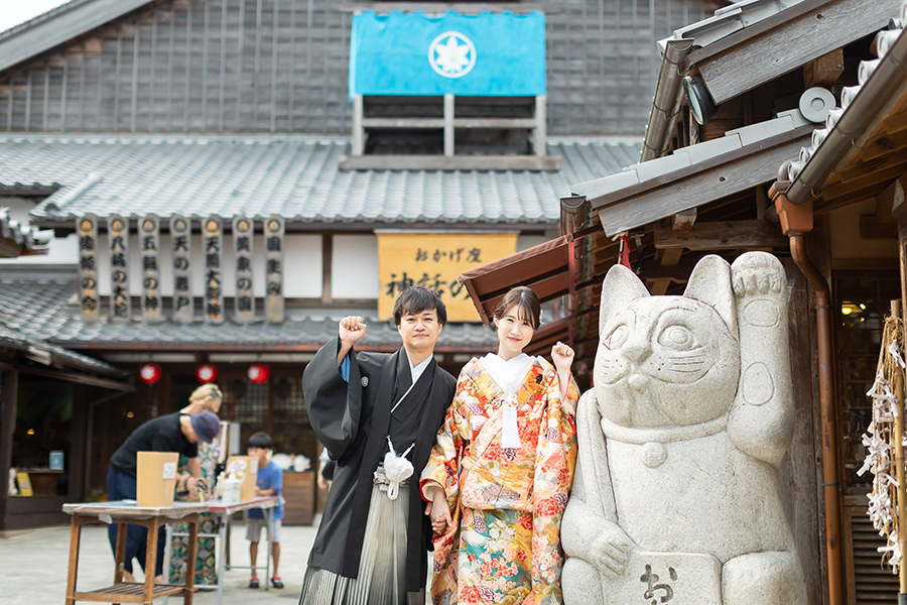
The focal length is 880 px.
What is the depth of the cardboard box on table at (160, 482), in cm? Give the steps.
Opposite edges: (157, 452), (157, 506)
Actual size ≈ 36.9 cm
Size in pixels = 506 - 452 = 54 px
Depth = focal length × actual size / size in pixels = 880 × 36.9 / 54 = 601.3 cm
